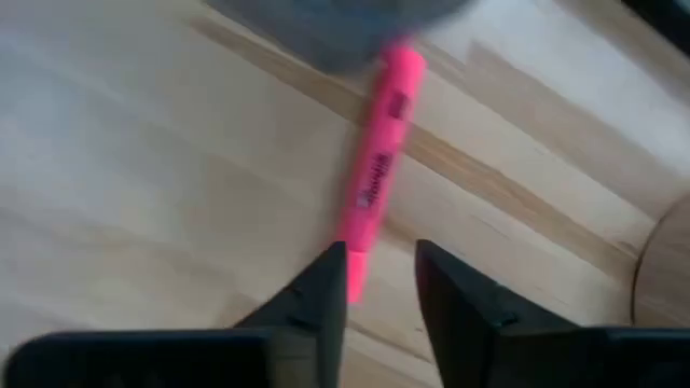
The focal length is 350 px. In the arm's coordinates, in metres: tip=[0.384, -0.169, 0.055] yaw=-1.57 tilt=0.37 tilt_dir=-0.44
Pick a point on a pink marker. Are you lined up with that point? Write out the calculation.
Pink marker: pixel (375, 178)
Going straight down, the gripper lands at: (354, 230)
Offset right in the image ≈ 0.010 m
Offset up in the image ≈ 0.025 m
Image right, in the arm's axes = (cos(yaw), sin(yaw)) = (cos(-1.57), sin(-1.57)) = (0.001, -1.000)
Image up, in the arm's axes = (-sin(yaw), cos(yaw)) = (1.000, 0.001)
Move = offset right × image right + offset up × image up = 0.010 × (0.001, -1.000) + 0.025 × (1.000, 0.001) = (0.025, -0.010) m
New position = tip + move = (0.384, -0.169) + (0.025, -0.010) = (0.409, -0.179) m
Distance to move = √(0.025² + (-0.010)²) = 0.027 m
Lined up (within 0.02 m)? 0.027 ≥ 0.02, so no
